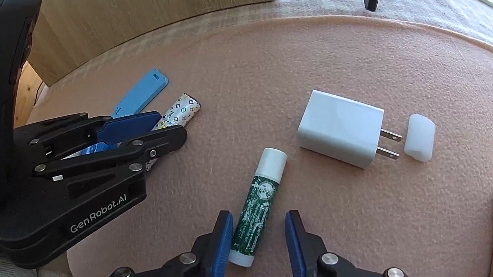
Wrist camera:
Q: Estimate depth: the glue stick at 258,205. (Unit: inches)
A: 4.8 inches from the camera.
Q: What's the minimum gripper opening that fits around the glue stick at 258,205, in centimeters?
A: Roughly 1.6 centimeters.
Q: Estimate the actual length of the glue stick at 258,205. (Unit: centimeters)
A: Somewhere around 7.3 centimeters.
